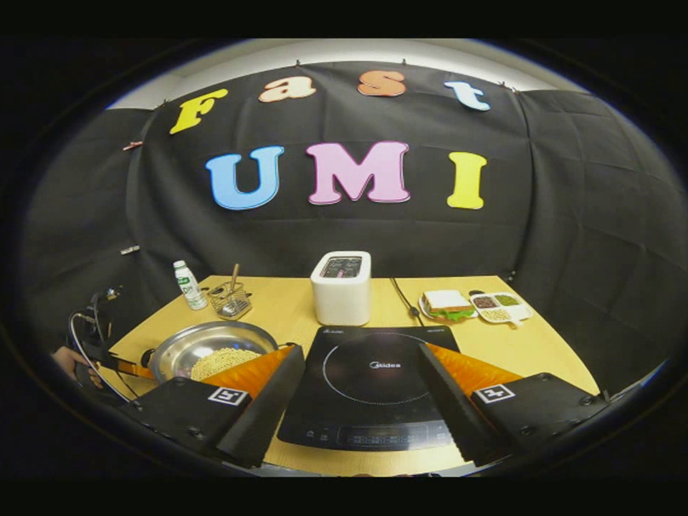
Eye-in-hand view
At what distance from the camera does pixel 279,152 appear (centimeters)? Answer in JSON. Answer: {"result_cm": 67}
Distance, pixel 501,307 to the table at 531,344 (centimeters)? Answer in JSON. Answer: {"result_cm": 17}
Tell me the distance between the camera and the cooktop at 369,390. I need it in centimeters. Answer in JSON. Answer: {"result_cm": 25}
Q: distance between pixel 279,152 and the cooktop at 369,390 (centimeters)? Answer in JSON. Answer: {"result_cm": 82}
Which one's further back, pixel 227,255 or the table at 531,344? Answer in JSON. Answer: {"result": "pixel 227,255"}
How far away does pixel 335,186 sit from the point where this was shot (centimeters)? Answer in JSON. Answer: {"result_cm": 69}
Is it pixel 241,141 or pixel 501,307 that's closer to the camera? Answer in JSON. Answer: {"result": "pixel 501,307"}
